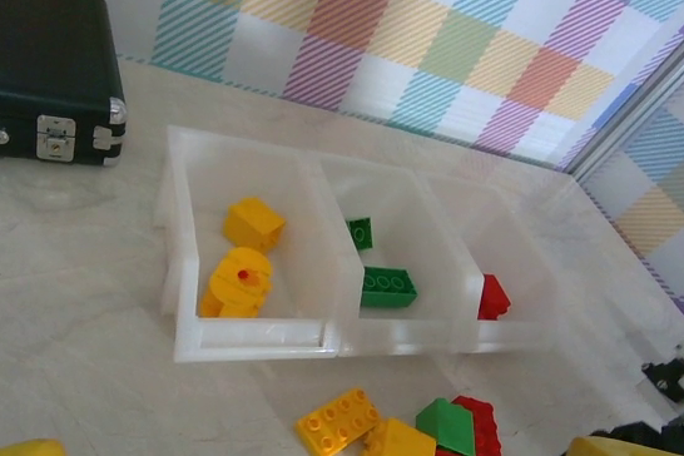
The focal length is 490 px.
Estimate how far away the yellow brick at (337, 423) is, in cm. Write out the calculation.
Real span ≈ 3.0 cm
Edge pixels: (326, 406), (350, 443)
Span in pixels = √((350 - 326)² + (443 - 406)²) = 44 px
Depth = focal length · real span / span in pixels = 490 · 3.0 / 44 = 33.4 cm
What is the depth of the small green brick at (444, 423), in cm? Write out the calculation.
Real span ≈ 4.2 cm
Edge pixels: (421, 412), (474, 438)
Span in pixels = √((474 - 421)² + (438 - 412)²) = 59 px
Depth = focal length · real span / span in pixels = 490 · 4.2 / 59 = 34.9 cm
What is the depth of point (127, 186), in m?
0.435
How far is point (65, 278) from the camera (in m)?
0.350
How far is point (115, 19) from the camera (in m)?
0.553
